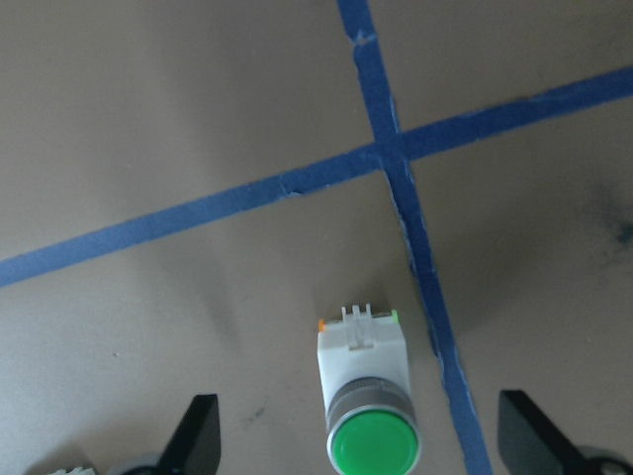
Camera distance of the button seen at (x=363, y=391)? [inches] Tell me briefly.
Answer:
The depth of the button seen at (x=363, y=391) is 5.3 in.
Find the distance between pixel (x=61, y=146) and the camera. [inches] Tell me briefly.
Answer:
From where the picture was taken, pixel (x=61, y=146) is about 6.5 in away.
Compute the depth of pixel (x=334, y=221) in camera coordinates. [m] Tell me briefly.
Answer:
The distance from the camera to pixel (x=334, y=221) is 0.173 m.
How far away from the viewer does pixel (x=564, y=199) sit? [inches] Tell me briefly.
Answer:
The depth of pixel (x=564, y=199) is 6.8 in.
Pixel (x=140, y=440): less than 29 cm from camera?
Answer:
Yep
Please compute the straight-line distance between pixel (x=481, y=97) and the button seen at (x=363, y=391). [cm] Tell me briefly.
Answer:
The straight-line distance between pixel (x=481, y=97) and the button seen at (x=363, y=391) is 10.8 cm.
